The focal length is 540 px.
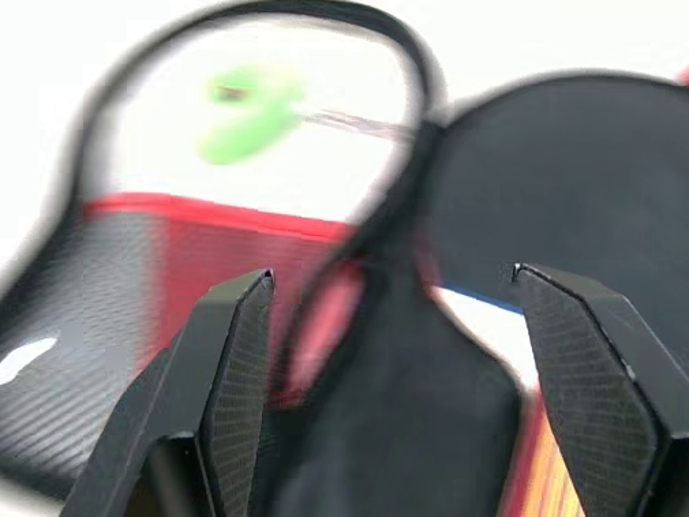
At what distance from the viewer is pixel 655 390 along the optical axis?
0.067m

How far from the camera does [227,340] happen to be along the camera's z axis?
76 mm

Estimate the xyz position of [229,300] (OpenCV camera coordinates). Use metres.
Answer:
(-0.018, 0.007, 0.084)

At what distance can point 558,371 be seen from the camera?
9.0 centimetres

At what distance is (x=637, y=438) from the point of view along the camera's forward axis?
0.219 ft

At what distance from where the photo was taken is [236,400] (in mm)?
76

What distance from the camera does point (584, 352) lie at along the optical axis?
0.080 metres

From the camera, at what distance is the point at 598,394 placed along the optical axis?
7.6 centimetres

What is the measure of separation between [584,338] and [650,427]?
0.058 feet

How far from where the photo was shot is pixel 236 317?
0.080 metres

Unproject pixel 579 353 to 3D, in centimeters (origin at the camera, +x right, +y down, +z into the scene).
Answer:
(3.5, 1.4, 8.2)

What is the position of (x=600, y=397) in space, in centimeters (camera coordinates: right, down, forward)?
(3.5, 1.9, 7.5)

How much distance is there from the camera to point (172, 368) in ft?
0.234
